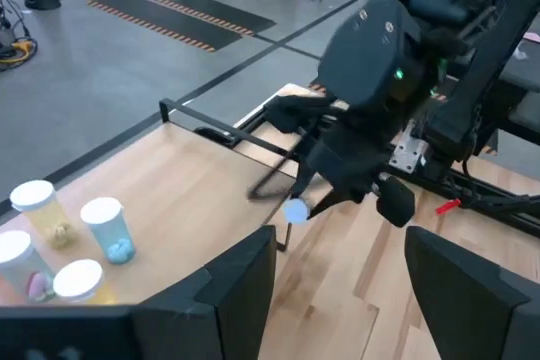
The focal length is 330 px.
(1) On which side of the blue-filled bottle do the gripper's jaws appear in the photo, left or right?
Solution: right
(2) Assume the white cap located at (33, 193) stays where it is. Does the gripper need to move right to align with it? Return a boolean.
Solution: false
